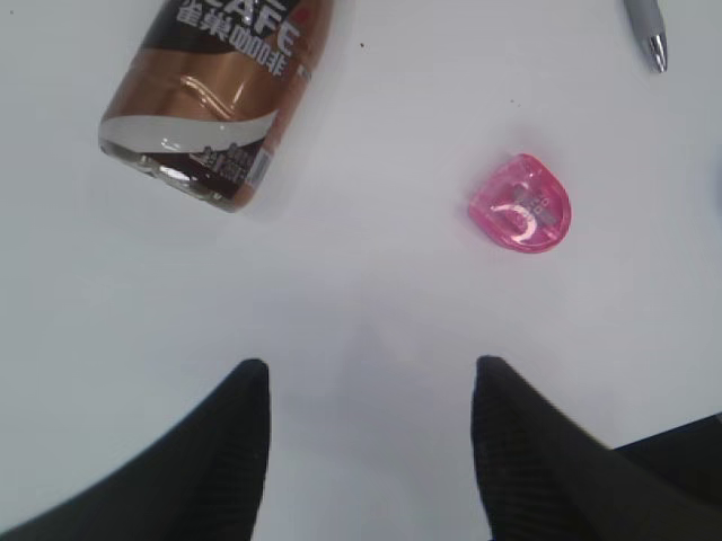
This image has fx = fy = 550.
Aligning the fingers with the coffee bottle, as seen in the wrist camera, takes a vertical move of 0.050 meters up.
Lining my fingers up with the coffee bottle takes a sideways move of 0.055 meters to the left.
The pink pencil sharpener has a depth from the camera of 0.241 meters.
